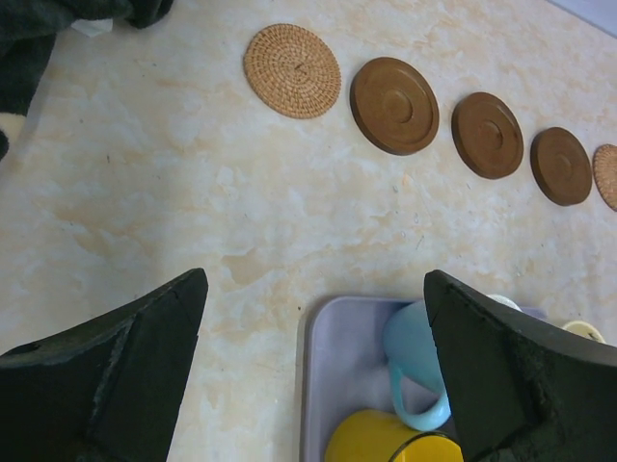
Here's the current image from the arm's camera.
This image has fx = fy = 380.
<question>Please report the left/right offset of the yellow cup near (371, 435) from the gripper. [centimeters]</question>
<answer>Right by 4.2 centimeters</answer>
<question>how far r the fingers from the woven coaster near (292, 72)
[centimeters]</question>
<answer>~27.2 centimeters</answer>
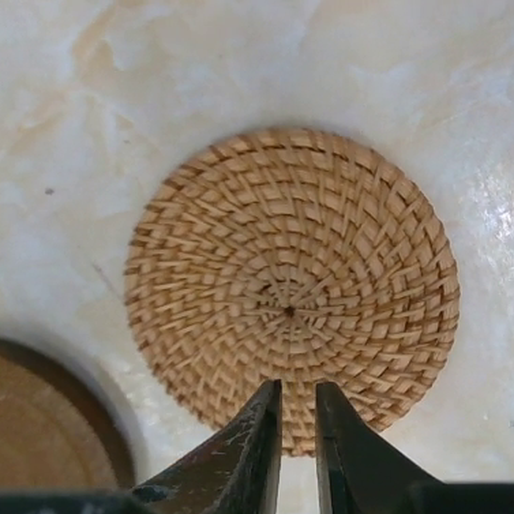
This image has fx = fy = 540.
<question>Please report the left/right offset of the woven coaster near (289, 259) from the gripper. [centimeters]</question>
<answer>Left by 0.3 centimeters</answer>
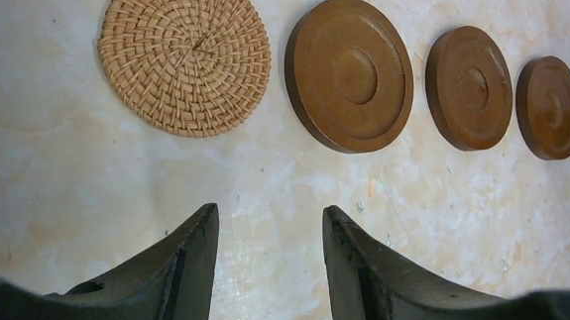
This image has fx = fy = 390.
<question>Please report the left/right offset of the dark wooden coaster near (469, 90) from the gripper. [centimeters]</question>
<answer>Right by 17.2 centimeters</answer>
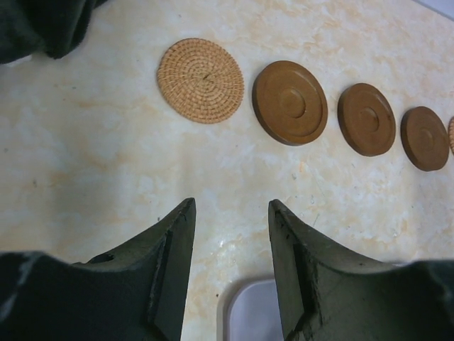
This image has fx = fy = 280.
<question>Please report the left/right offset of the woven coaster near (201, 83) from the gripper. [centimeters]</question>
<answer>Left by 3.5 centimeters</answer>
